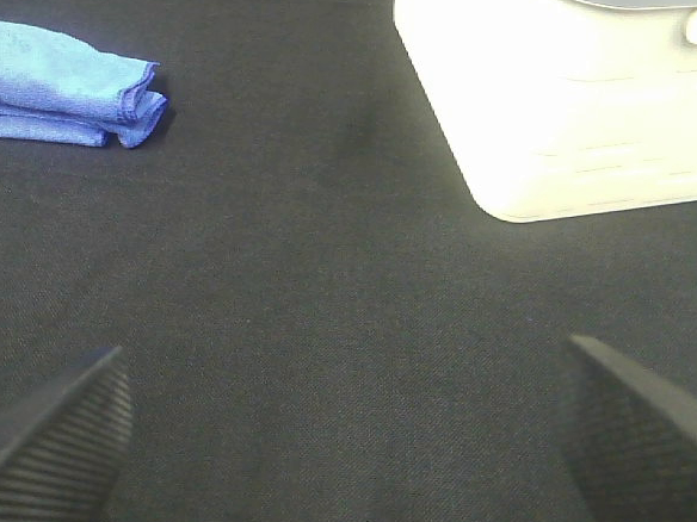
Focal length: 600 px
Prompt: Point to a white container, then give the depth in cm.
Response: (563, 97), 35 centimeters

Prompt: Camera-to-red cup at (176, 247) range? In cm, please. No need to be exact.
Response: I can't find the red cup in this picture.

